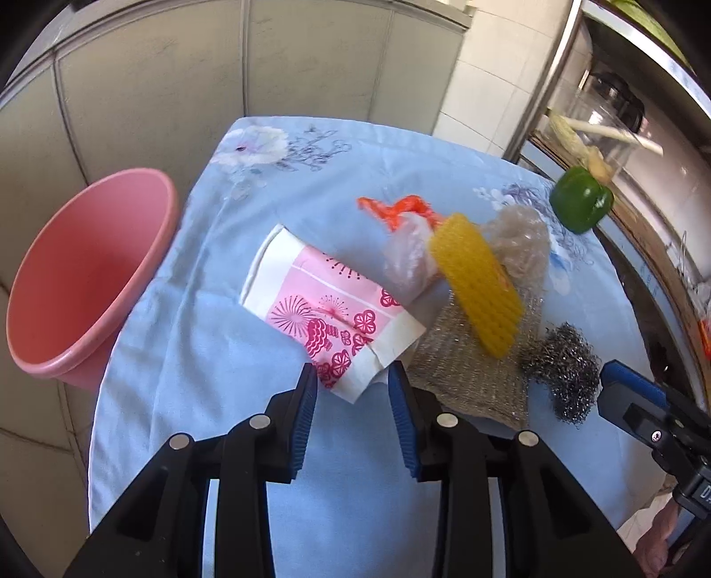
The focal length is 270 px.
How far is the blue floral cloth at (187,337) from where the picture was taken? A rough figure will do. 13 cm.
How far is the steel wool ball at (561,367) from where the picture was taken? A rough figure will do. 13 cm.
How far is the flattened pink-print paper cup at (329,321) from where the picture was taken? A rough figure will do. 13 cm.
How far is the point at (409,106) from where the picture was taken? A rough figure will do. 76 cm.
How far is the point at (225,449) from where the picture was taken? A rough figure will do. 6 cm.
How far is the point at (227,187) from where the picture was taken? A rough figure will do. 20 cm.
